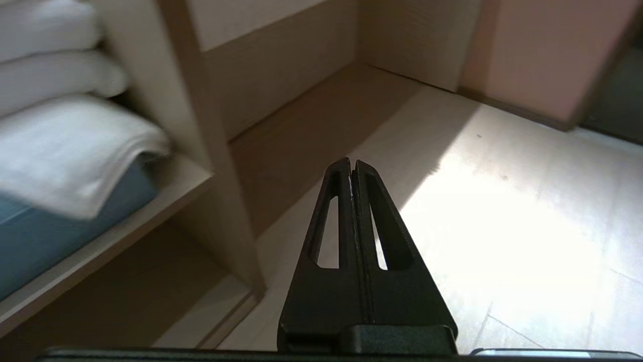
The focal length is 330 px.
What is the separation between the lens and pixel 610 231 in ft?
3.030

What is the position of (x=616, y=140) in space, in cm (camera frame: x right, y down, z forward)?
(109.4, -16.2, 120.3)

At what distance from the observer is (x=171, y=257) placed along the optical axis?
78.3 centimetres

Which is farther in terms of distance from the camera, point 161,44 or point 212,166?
point 212,166

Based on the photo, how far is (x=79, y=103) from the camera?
0.418 meters

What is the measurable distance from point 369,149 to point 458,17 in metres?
0.616

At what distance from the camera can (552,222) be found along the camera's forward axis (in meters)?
0.948

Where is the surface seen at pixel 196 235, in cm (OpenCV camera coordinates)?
(-29.9, 12.1, 76.6)

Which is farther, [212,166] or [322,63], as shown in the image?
[322,63]

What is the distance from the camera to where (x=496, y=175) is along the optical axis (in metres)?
1.081

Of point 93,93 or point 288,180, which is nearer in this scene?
point 93,93

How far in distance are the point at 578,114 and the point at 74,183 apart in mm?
1502

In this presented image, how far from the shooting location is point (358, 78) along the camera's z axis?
4.948 ft

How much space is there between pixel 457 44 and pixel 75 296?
4.820ft

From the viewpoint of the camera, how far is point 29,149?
0.342 m

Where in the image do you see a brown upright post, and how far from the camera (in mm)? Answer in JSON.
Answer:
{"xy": [200, 130], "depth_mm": 426}

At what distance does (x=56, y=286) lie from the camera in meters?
0.361

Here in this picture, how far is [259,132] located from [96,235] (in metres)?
0.878
